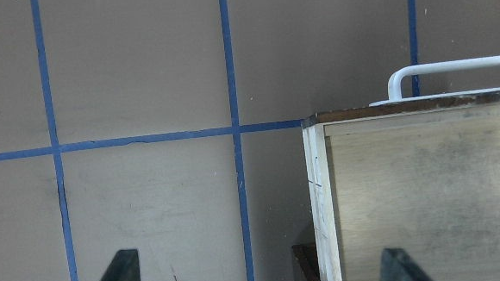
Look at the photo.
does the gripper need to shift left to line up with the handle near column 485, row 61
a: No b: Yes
a
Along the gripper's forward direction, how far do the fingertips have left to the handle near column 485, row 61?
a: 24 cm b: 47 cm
a
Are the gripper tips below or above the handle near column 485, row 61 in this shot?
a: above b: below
b
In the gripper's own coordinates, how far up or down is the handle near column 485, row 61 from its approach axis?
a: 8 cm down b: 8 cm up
b
